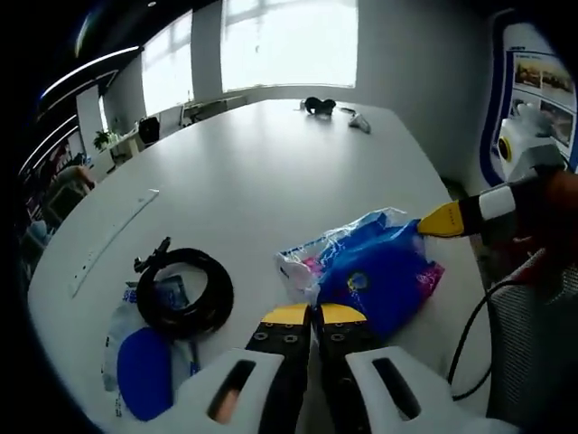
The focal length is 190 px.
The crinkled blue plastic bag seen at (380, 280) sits 5 inches from the camera.
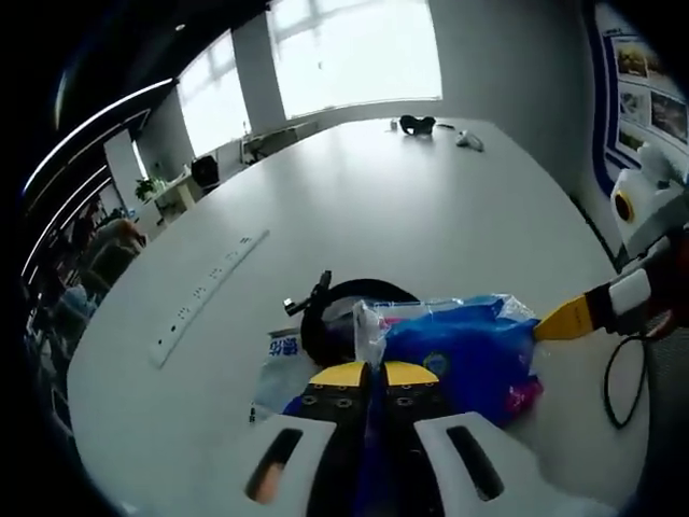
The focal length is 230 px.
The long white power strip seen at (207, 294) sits 11 inches from the camera.
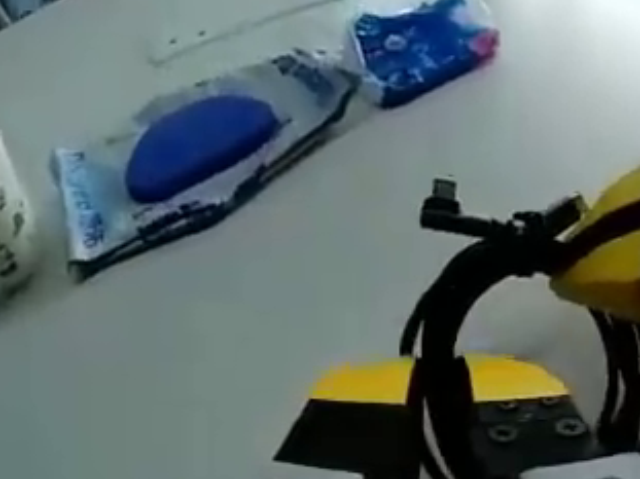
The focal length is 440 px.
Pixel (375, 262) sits 8 inches from the camera.
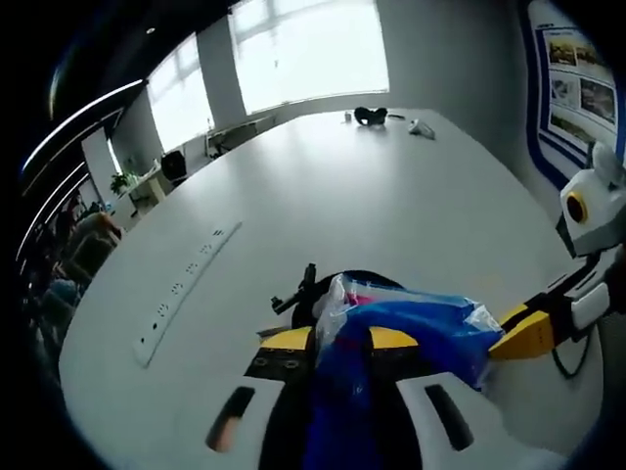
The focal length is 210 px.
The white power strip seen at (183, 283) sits 10 inches from the camera.
